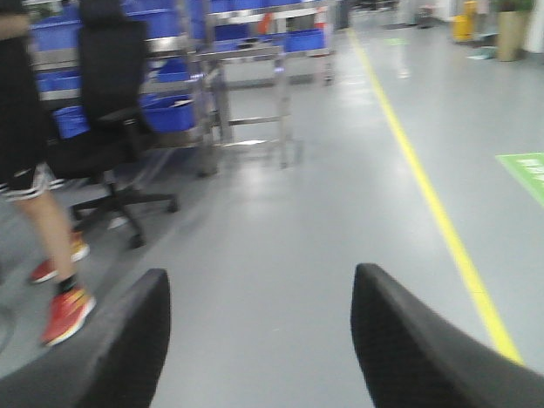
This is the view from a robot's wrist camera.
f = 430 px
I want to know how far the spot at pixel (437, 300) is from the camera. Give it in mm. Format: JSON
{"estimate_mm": 1598}
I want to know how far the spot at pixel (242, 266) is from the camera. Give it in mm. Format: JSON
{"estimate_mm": 1908}
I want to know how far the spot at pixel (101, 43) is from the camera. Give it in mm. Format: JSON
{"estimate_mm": 2050}
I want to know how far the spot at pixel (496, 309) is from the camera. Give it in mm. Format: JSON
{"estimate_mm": 1532}
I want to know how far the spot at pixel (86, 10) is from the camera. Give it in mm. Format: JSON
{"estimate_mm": 1968}
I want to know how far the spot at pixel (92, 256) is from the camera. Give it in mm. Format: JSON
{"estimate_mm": 2129}
